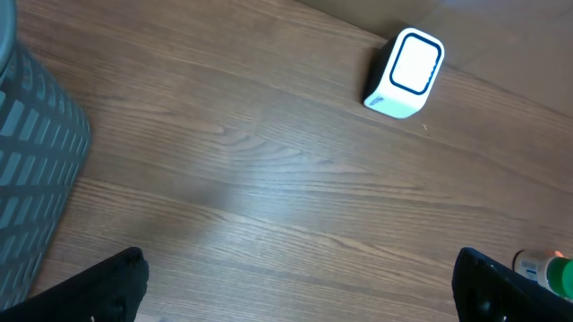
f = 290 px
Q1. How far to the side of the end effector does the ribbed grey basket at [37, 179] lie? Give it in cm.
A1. 22.8 centimetres to the left

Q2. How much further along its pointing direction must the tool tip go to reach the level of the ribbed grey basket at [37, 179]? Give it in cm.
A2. 15.7 centimetres

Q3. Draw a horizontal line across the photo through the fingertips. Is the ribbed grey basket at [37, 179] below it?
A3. no

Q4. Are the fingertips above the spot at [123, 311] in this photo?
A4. yes

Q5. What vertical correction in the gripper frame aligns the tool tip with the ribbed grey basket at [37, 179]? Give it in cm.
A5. 5.7 centimetres down

